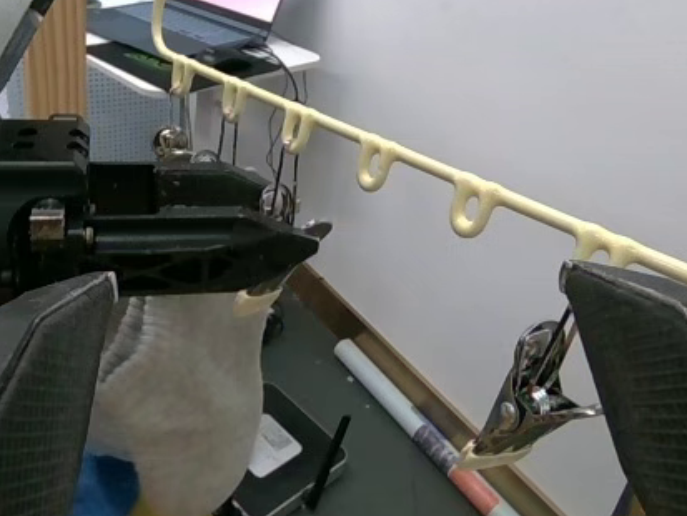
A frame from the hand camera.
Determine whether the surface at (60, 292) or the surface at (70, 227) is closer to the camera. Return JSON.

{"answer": "surface at (60, 292)"}

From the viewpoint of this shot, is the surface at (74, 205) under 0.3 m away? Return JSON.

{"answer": true}

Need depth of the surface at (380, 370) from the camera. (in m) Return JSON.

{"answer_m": 1.30}

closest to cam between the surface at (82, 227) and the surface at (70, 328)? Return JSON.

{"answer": "surface at (70, 328)"}

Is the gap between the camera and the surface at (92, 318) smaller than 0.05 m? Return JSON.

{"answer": false}

